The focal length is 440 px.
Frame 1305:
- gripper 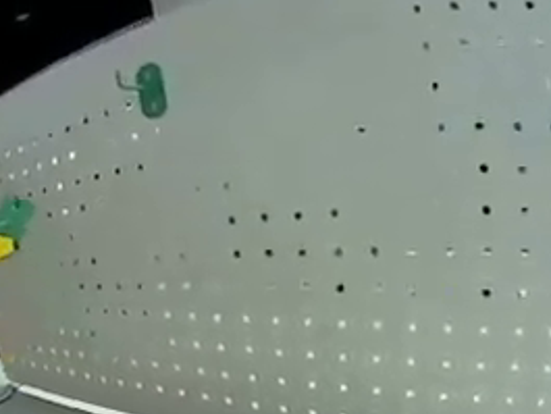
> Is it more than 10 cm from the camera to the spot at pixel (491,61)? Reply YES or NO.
YES
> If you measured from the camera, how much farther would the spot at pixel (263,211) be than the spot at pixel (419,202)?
4.2 cm
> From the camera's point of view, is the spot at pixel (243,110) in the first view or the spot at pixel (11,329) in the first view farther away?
the spot at pixel (11,329) in the first view
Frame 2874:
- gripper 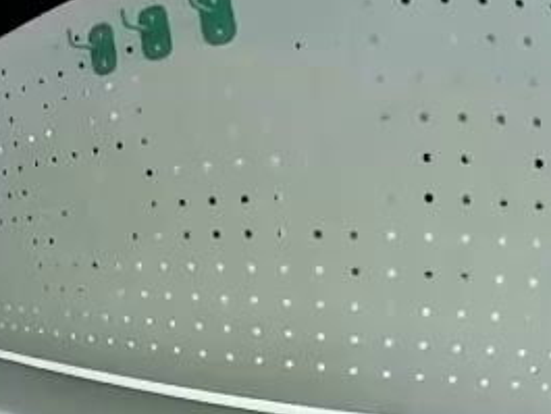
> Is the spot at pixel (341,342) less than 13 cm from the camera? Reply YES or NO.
NO
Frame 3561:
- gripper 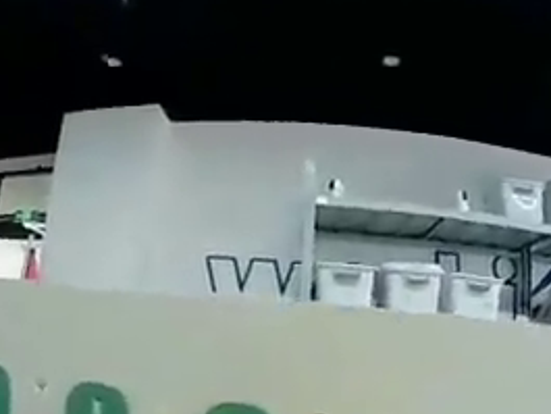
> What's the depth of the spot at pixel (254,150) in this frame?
287.6 cm
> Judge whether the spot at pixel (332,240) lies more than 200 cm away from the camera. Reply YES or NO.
YES
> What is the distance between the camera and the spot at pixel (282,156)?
285.8 cm
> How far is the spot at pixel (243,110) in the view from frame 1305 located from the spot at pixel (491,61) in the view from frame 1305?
17.5 cm
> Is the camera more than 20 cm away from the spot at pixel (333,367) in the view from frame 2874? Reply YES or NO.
YES
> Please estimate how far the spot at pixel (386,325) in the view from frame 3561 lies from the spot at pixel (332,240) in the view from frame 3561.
251.2 cm
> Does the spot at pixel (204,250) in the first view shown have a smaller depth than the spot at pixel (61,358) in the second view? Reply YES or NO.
YES
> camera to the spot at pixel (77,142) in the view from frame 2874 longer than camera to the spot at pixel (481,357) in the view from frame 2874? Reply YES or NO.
YES
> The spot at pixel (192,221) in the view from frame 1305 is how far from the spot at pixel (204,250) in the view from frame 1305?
2.5 cm
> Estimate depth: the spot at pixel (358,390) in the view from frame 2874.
31.7 cm
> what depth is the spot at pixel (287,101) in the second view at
29.7 cm
